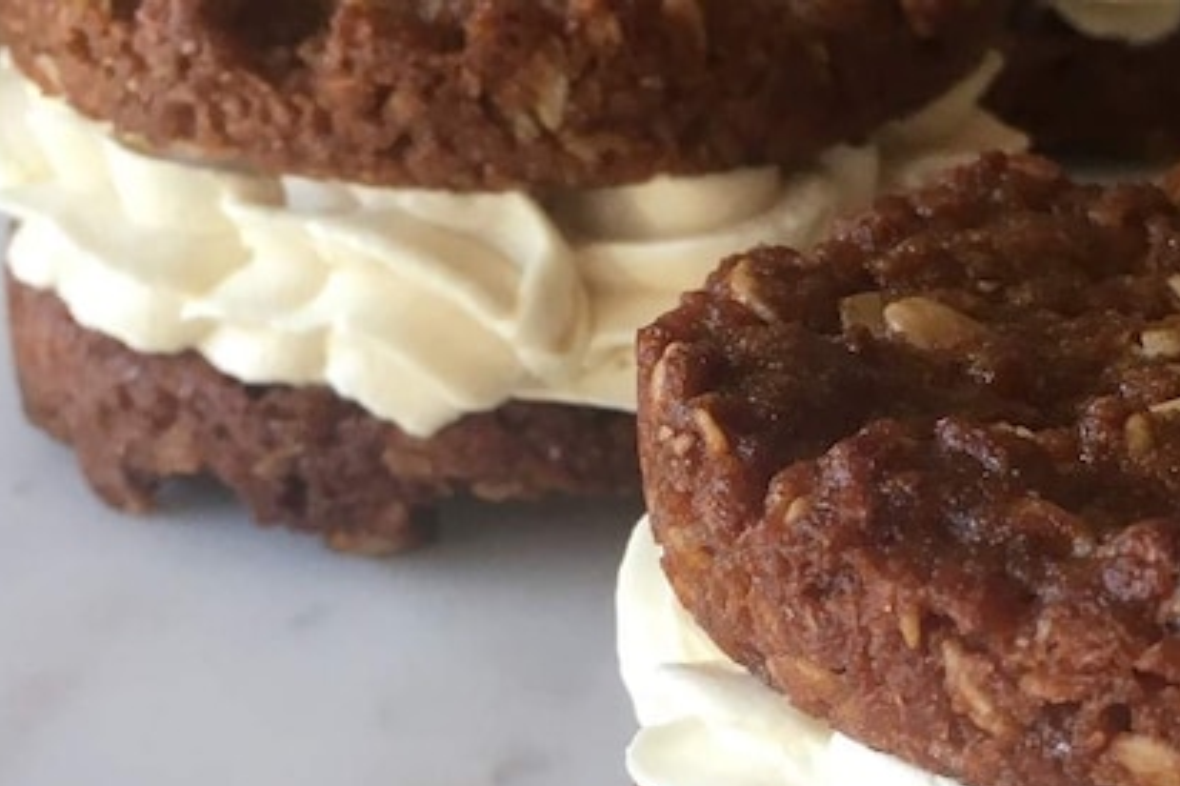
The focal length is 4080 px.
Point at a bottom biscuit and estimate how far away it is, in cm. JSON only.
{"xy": [292, 438], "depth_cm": 25.1}
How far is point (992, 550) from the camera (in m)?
0.185
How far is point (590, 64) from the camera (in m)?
0.236
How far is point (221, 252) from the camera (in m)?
0.248
